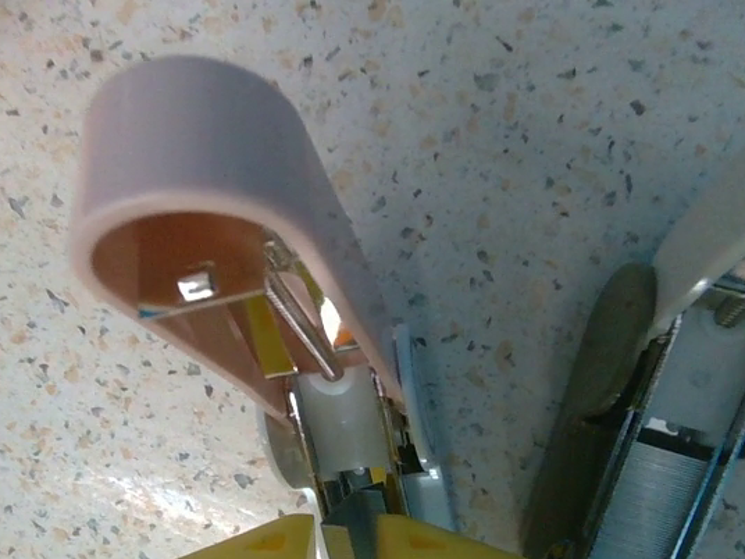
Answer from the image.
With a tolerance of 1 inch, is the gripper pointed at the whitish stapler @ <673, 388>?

nope

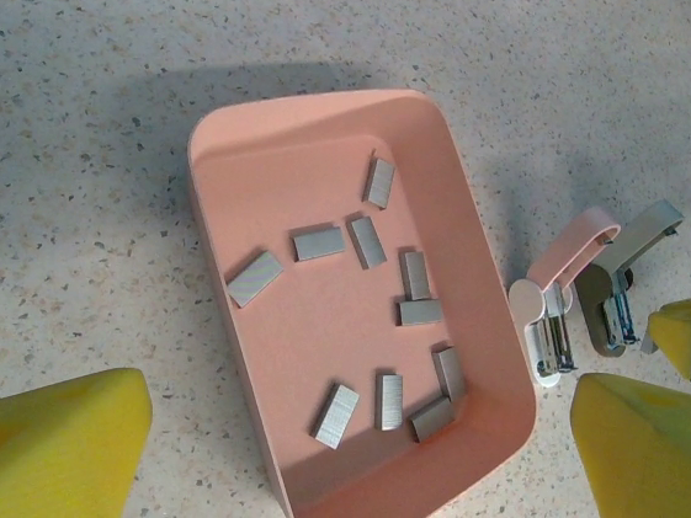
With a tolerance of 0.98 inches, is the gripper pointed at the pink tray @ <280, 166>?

nope

